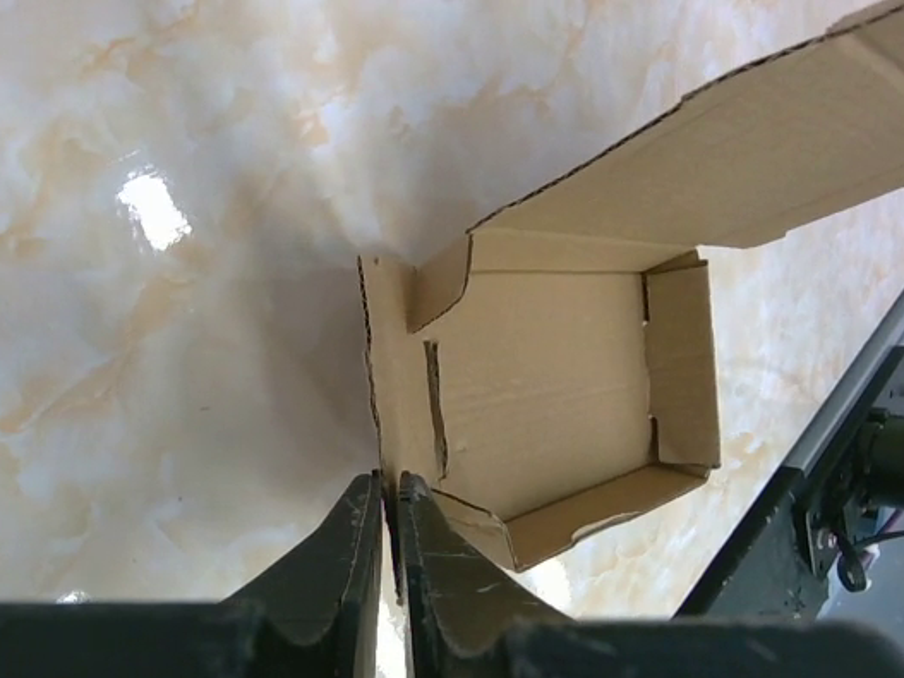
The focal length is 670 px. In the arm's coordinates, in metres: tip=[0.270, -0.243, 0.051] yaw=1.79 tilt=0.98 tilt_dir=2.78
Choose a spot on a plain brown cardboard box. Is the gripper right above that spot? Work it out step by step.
Plain brown cardboard box: at (541, 361)
Where the gripper would land: (296, 466)
Offset right in the picture ≈ 0.096 m
Offset up in the picture ≈ 0.026 m
Picture right, in the arm's axes = (cos(yaw), sin(yaw)) = (cos(1.79), sin(1.79)) = (-0.217, 0.976)
Picture up, in the arm's axes = (-sin(yaw), cos(yaw)) = (-0.976, -0.217)
Move = offset right * picture right + offset up * picture up = 0.096 * (-0.217, 0.976) + 0.026 * (-0.976, -0.217) = (-0.046, 0.088) m
Target = tip + move = (0.270, -0.243) + (-0.046, 0.088) = (0.224, -0.155) m
Length of the move = sqrt((-0.046)^2 + 0.088^2) = 0.099 m
Lined up (within 0.02 m)? 0.099 >= 0.02, so no
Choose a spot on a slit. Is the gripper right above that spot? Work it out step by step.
Slit: at (431, 345)
Where the gripper would land: (296, 466)
Offset right in the picture ≈ 0.044 m
Offset up in the picture ≈ 0.032 m
Picture right, in the arm's axes = (cos(yaw), sin(yaw)) = (cos(1.79), sin(1.79)) = (-0.217, 0.976)
Picture up, in the arm's axes = (-sin(yaw), cos(yaw)) = (-0.976, -0.217)
Move = offset right * picture right + offset up * picture up = 0.044 * (-0.217, 0.976) + 0.032 * (-0.976, -0.217) = (-0.041, 0.036) m
Target = tip + move = (0.270, -0.243) + (-0.041, 0.036) = (0.229, -0.207) m
Length of the move = sqrt((-0.041)^2 + 0.036^2) = 0.055 m
Lined up (within 0.02 m)? 0.055 >= 0.02, so no
